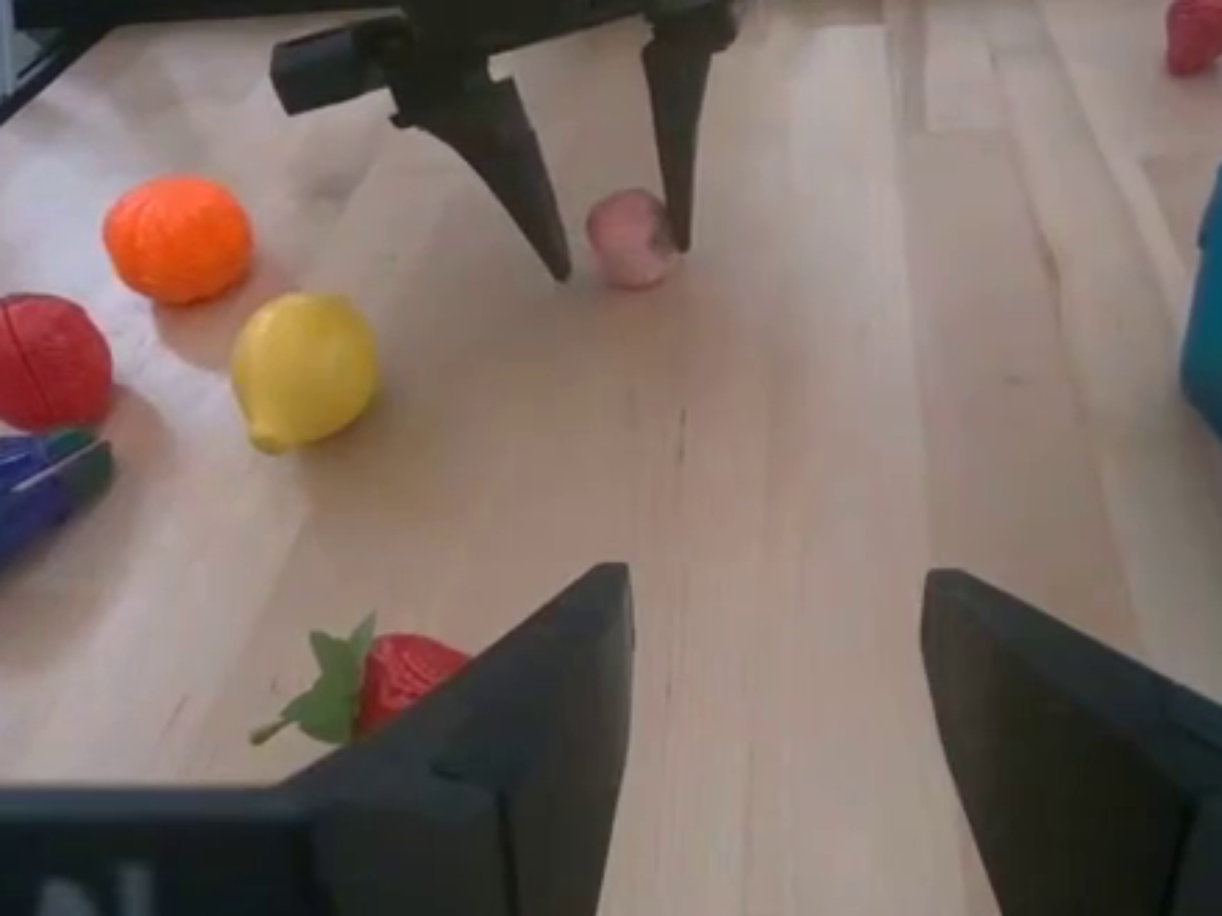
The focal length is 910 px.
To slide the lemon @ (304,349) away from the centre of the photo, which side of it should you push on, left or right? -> right
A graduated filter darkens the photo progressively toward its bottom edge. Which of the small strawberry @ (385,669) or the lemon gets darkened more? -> the small strawberry
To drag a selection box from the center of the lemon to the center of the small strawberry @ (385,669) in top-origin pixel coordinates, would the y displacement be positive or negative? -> positive
